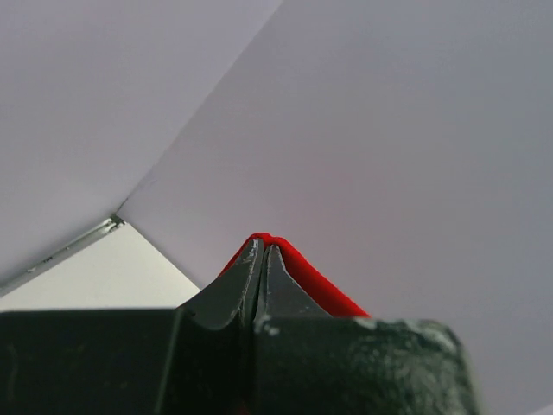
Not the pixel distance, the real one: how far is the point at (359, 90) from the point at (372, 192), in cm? 22 cm
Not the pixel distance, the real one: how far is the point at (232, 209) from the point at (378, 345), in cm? 83 cm
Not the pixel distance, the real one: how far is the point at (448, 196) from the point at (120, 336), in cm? 81 cm
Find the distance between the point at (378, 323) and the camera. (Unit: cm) 3 cm
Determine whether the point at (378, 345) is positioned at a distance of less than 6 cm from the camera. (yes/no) yes
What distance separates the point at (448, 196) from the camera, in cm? 74 cm
